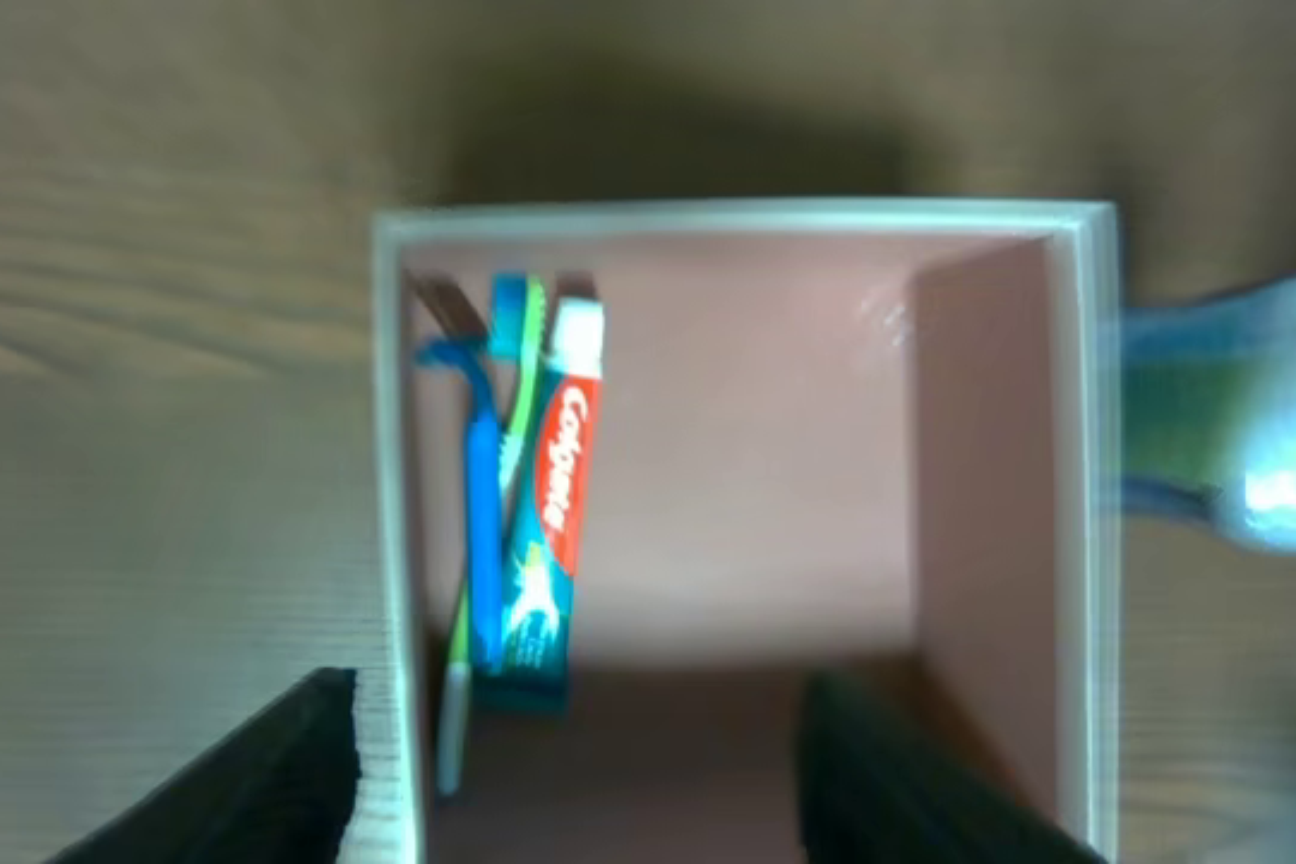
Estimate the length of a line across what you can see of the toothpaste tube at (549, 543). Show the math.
Physical size: about 14.5 cm
Edges: (519, 707), (595, 301)
Size in the image = sqrt((595 - 519)^2 + (707 - 301)^2) = 413 px
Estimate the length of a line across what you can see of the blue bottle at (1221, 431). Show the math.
Physical size: about 7.1 cm
Edges: (1221, 296), (1221, 534)
Size in the image = 534 - 296 = 238 px
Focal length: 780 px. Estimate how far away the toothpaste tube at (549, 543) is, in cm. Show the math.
Depth = focal length * physical size / size in the image = 780 * 14.5 / 413 = 27.4 cm
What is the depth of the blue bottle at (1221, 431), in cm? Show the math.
Depth = focal length * physical size / size in the image = 780 * 7.1 / 238 = 23.3 cm
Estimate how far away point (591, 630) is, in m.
0.289
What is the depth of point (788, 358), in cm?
29.3
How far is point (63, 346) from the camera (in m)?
0.265
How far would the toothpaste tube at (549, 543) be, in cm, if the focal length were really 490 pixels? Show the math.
Depth = focal length * physical size / size in the image = 490 * 14.5 / 413 = 17.2 cm
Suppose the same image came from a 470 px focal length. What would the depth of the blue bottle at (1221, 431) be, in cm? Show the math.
Depth = focal length * physical size / size in the image = 470 * 7.1 / 238 = 14.0 cm
